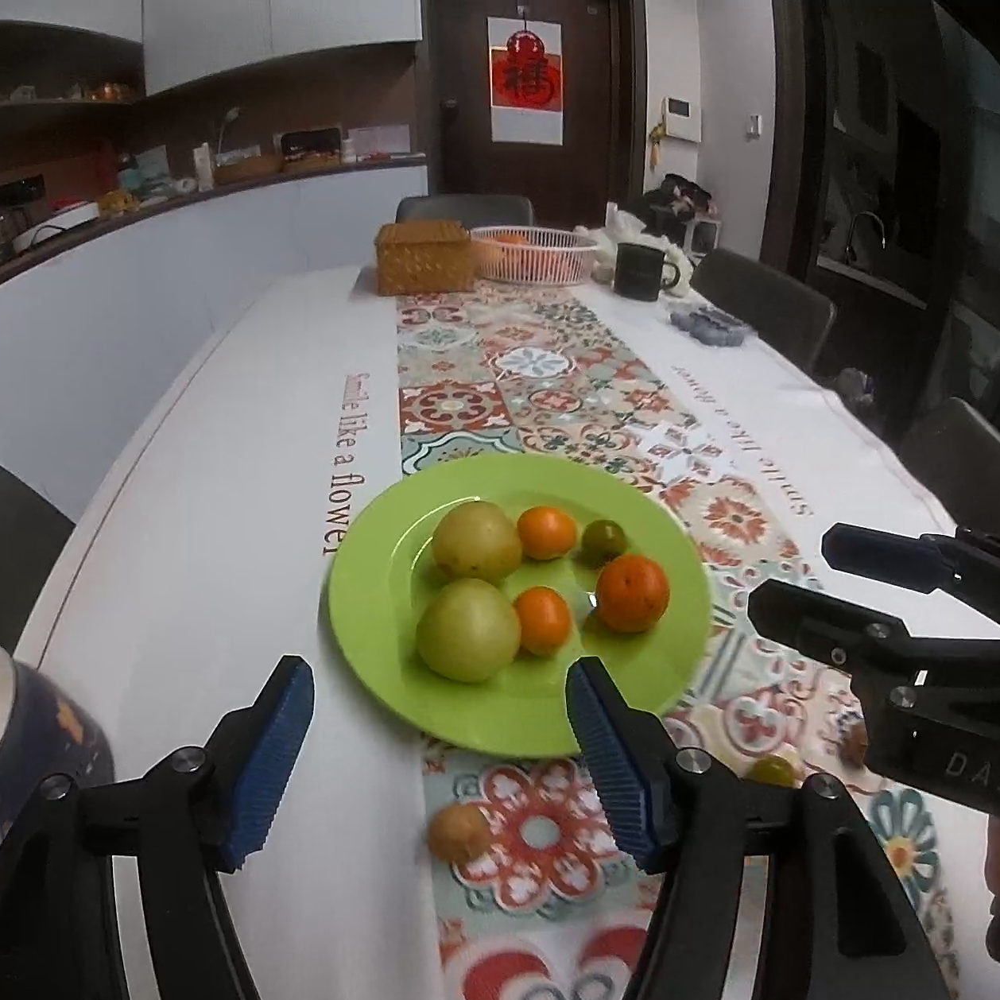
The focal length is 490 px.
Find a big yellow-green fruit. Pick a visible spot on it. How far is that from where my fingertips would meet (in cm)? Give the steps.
Where the fingertips would meet: pixel (438, 667), depth ≈ 13.1 cm
Big yellow-green fruit: pixel (474, 543), depth ≈ 25.5 cm
Forward = object depth − fingertip depth = 25.5 − 13.1 = 12.4 cm
Right of the fingertips ≈ 1.8 cm
Down from the fingertips ≈ -3.3 cm
Straight-line distance = √(forward² + right² + down²) = √(12.4² + 1.8² + (-3.3)²) = 13.0 cm
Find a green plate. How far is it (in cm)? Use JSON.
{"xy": [385, 579], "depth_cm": 28.1}
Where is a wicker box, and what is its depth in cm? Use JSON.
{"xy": [425, 256], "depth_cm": 68.7}
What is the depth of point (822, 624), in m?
0.102
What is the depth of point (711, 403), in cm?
45.8
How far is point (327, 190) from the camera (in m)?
1.397
